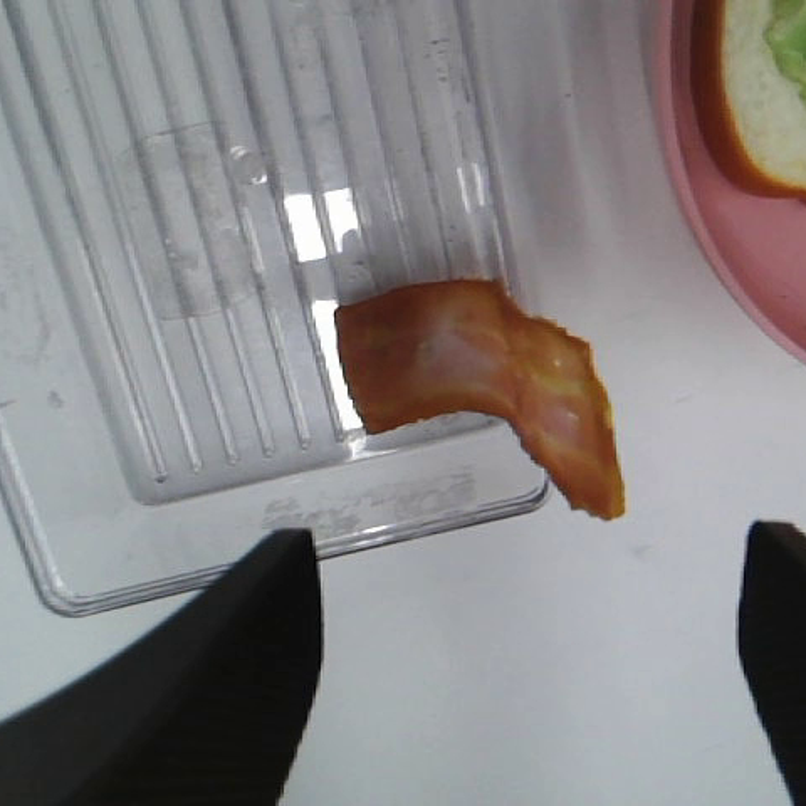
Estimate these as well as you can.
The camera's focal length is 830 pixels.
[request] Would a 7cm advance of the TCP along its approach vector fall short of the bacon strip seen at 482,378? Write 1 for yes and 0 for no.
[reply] 1
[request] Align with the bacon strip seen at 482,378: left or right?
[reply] left
